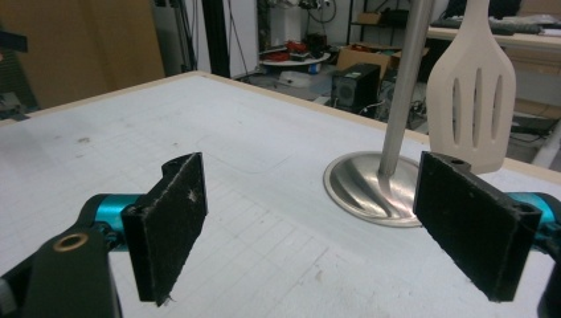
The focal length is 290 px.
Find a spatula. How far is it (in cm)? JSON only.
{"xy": [476, 105], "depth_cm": 17.1}
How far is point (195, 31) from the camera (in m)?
1.59
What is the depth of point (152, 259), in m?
0.07
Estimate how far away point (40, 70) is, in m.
1.59
